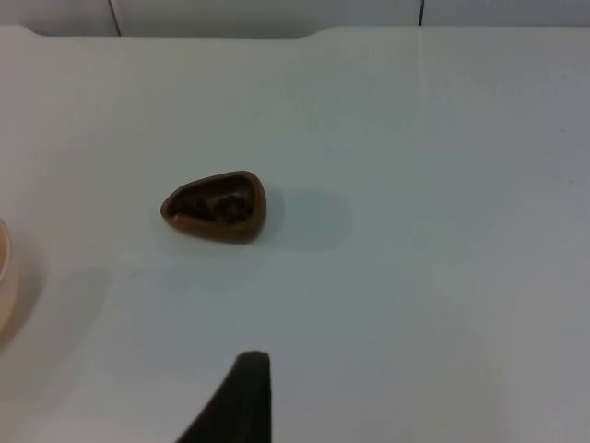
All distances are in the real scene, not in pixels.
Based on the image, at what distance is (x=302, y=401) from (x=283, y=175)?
0.769 ft

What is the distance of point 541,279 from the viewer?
1.517 ft

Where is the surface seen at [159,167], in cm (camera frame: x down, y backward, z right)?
(-7.1, -56.8, -13.6)

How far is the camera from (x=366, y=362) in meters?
0.420

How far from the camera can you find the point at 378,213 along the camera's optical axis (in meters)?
0.517

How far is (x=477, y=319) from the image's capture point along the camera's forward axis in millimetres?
440

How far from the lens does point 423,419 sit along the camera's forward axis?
39.1cm

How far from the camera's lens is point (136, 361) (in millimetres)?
429

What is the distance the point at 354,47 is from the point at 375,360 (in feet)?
1.395

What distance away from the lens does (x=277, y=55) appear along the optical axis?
0.689 meters

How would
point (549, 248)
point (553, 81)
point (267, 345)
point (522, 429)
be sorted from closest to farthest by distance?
point (522, 429) < point (267, 345) < point (549, 248) < point (553, 81)

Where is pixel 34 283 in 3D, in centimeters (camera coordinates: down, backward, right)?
(3.9, -48.1, -22.0)

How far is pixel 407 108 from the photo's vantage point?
613 mm

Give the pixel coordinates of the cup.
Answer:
(217, 206)

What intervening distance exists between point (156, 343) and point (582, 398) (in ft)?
1.025

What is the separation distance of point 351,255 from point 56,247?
262 mm

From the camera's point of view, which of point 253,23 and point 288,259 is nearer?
point 288,259

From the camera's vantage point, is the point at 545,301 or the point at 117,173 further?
the point at 117,173
